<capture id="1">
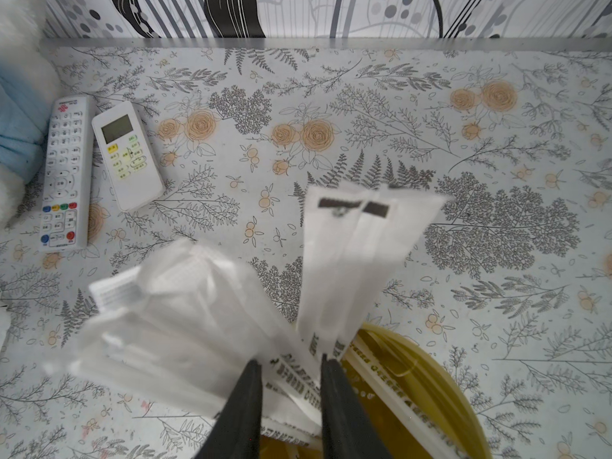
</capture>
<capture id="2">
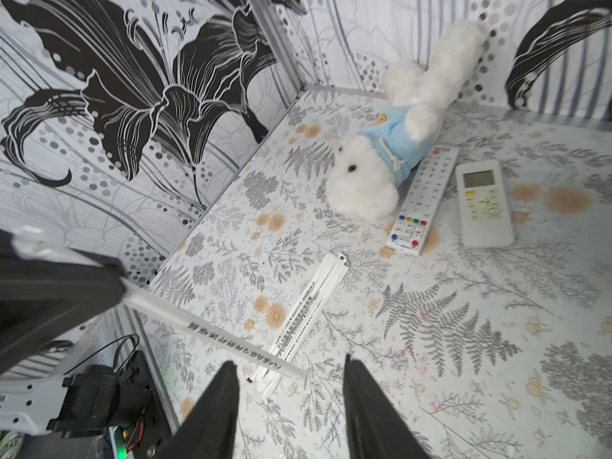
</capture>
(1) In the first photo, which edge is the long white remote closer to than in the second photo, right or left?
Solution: left
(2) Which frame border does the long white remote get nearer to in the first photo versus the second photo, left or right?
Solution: left
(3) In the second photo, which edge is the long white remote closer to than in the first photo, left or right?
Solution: right
